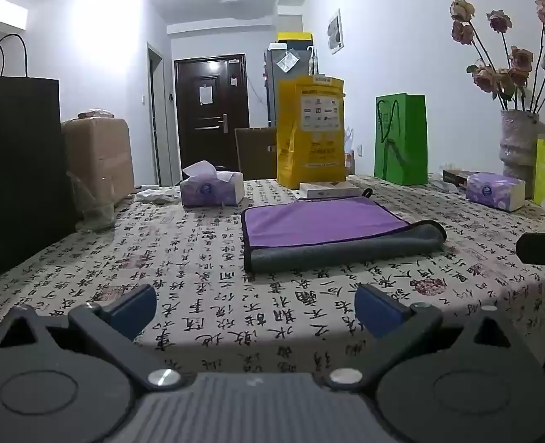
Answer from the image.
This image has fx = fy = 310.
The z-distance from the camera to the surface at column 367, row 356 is 6.7 cm.
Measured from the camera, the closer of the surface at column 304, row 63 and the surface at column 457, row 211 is the surface at column 457, row 211.
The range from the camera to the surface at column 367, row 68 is 182.9 cm.
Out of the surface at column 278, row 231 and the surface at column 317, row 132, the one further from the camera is the surface at column 317, row 132.
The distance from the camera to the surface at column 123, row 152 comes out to 77.7 cm.
